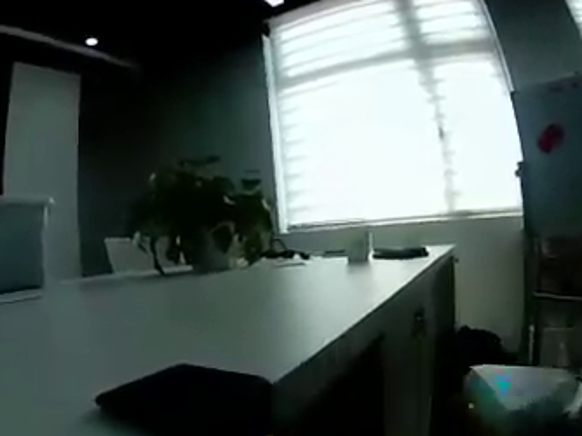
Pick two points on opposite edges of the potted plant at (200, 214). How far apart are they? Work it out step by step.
Actual size ≈ 39.4 cm
Opposite edges: (131, 214), (270, 214)
Size in pixels = 270 - 131 = 139 px
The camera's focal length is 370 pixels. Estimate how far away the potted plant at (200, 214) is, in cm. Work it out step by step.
Depth = focal length · actual size / size in pixels = 370 · 39.4 / 139 = 104.9 cm
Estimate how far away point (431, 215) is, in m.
2.129
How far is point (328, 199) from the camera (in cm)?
253.2
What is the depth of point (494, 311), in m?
1.902
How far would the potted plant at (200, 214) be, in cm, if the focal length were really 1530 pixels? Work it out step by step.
Depth = focal length · actual size / size in pixels = 1530 · 39.4 / 139 = 433.7 cm
